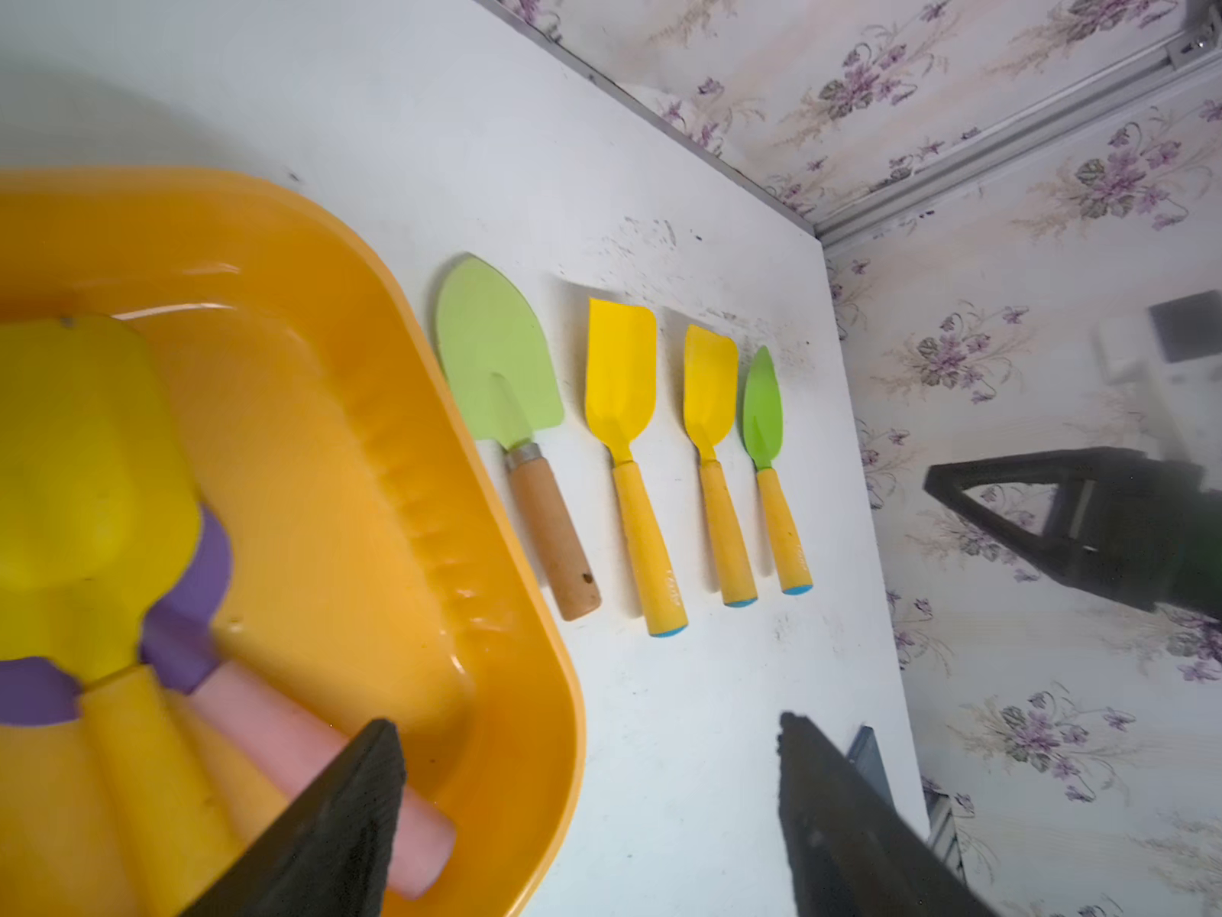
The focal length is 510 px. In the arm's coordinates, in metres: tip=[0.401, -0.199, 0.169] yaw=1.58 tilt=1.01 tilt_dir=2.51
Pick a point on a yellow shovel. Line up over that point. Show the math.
Yellow shovel: at (27, 493)
Going straight down, the gripper lands at: (328, 674)
Error right in the picture ≈ -0.093 m
Error up in the picture ≈ 0.053 m
Picture right, in the arm's axes = (cos(yaw), sin(yaw)) = (cos(1.58), sin(1.58)) = (-0.009, 1.000)
Picture up, in the arm's axes = (-sin(yaw), cos(yaw)) = (-1.000, -0.009)
Move = error right * picture right + error up * picture up = -0.093 * (-0.009, 1.000) + 0.053 * (-1.000, -0.009) = (-0.052, -0.093) m
Target = tip + move = (0.401, -0.199) + (-0.052, -0.093) = (0.349, -0.292) m
Distance to move = sqrt((-0.052)^2 + (-0.093)^2) = 0.107 m
Lined up to begin with (within 0.02 m)? 0.107 >= 0.02, so no
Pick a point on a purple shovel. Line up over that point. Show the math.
Purple shovel: at (250, 708)
Going straight down, the gripper lands at: (328, 674)
Error right in the picture ≈ -0.028 m
Error up in the picture ≈ -0.008 m
Picture right, in the arm's axes = (cos(yaw), sin(yaw)) = (cos(1.58), sin(1.58)) = (-0.009, 1.000)
Picture up, in the arm's axes = (-sin(yaw), cos(yaw)) = (-1.000, -0.009)
Move = error right * picture right + error up * picture up = -0.028 * (-0.009, 1.000) + (-0.008) * (-1.000, -0.009) = (0.008, -0.028) m
Target = tip + move = (0.401, -0.199) + (0.008, -0.028) = (0.409, -0.227) m
Distance to move = sqrt(0.008^2 + (-0.028)^2) = 0.029 m
Lined up to begin with (within 0.02 m)? 0.029 >= 0.02, so no
